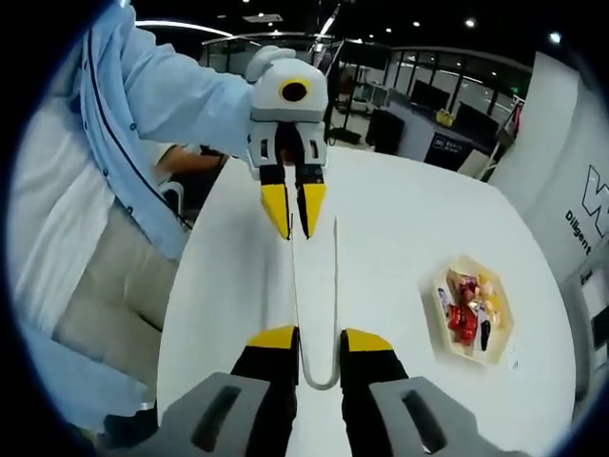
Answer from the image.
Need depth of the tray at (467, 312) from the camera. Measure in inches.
9.1 in

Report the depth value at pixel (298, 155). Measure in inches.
7.7 in

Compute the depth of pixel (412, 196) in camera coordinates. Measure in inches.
18.4 in

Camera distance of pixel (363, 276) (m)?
0.299 m

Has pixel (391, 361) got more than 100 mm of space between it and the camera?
no

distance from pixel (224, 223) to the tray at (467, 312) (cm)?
44.0 cm

